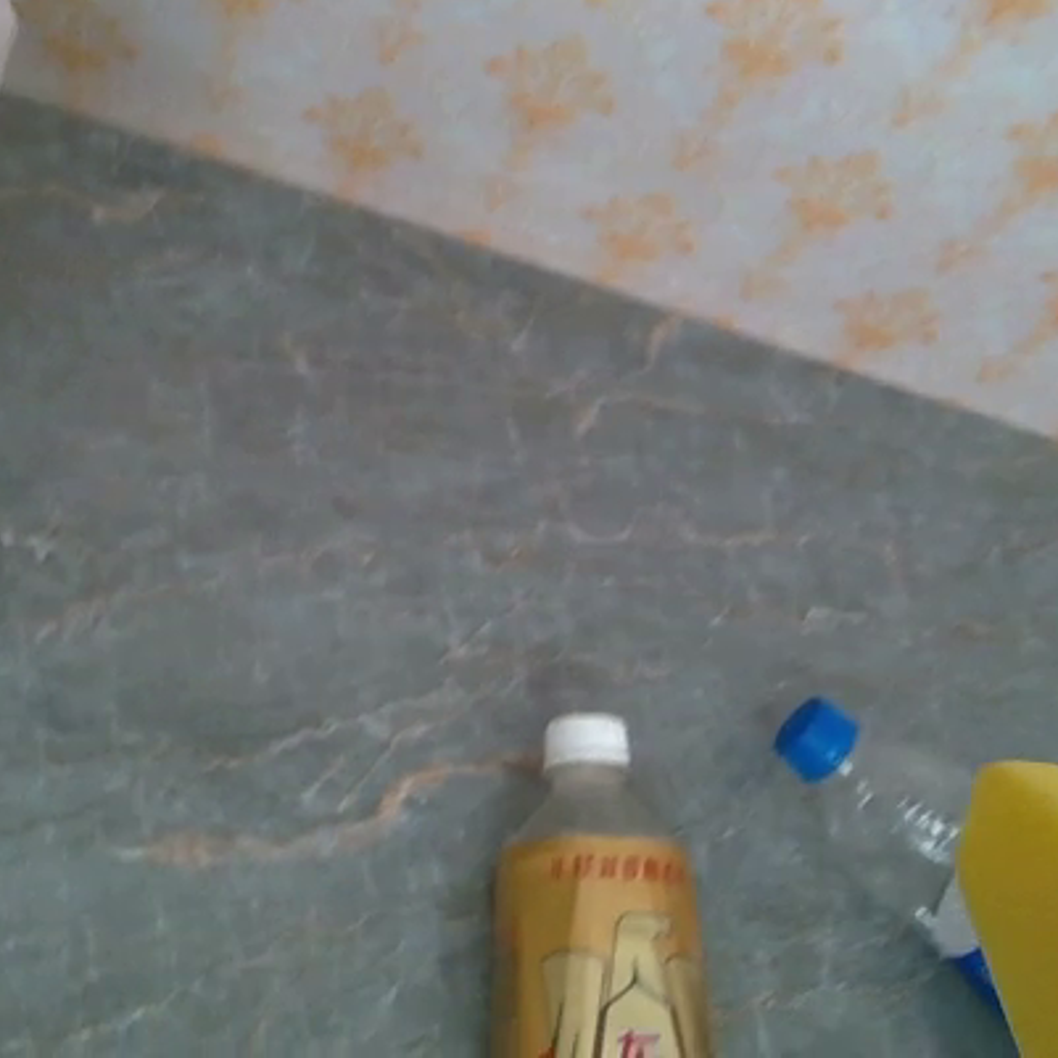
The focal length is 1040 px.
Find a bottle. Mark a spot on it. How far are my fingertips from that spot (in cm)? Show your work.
Where the fingertips would meet: pixel (443, 811), depth ≈ 9.4 cm
Bottle: pixel (597, 927), depth ≈ 32.1 cm
Forward = object depth - fingertip depth = 32.1 - 9.4 = 22.7 cm
Right of the fingertips ≈ 5.1 cm
Down from the fingertips ≈ 12.1 cm
Distance = √(forward² + right² + down²) = √(22.7² + 5.1² + 12.1²) = 26.2 cm
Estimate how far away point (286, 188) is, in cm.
51.4
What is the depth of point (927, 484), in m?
0.540
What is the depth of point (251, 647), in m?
0.396
